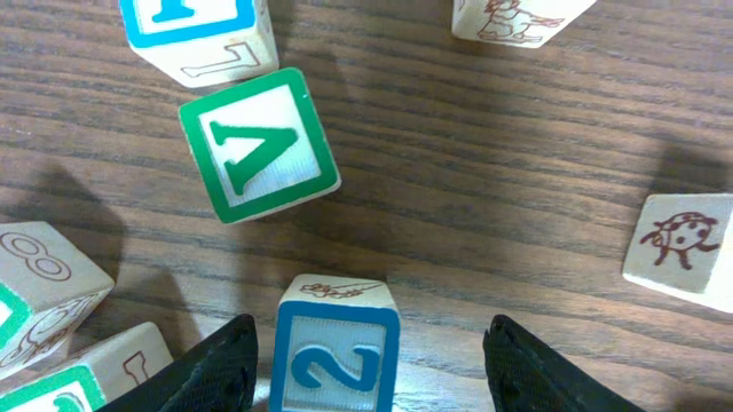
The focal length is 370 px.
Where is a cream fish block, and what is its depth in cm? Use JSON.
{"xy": [520, 23], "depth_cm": 10.4}
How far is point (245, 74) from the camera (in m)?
0.112
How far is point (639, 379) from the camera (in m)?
0.124
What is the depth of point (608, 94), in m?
0.122
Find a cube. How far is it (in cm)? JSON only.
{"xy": [54, 284], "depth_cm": 9.4}
